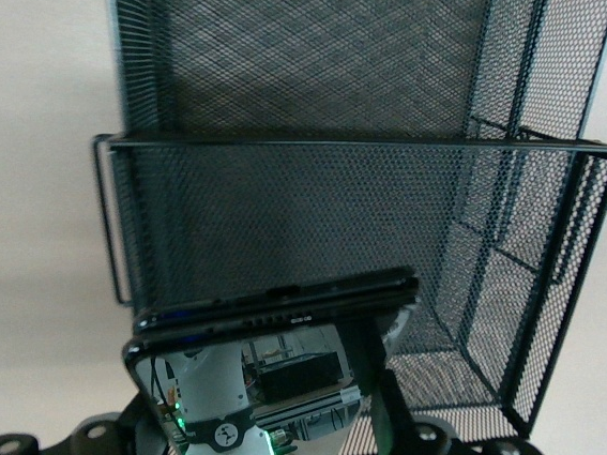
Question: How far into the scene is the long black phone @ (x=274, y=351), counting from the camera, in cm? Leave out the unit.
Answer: 11.4

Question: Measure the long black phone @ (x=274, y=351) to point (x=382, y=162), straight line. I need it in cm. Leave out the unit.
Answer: 26.4

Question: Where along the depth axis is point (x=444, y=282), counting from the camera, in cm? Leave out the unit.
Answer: 39.5

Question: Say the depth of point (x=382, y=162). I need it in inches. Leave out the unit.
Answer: 13.8

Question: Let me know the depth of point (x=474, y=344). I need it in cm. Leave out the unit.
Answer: 33.7

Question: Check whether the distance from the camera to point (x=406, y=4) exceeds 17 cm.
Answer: yes

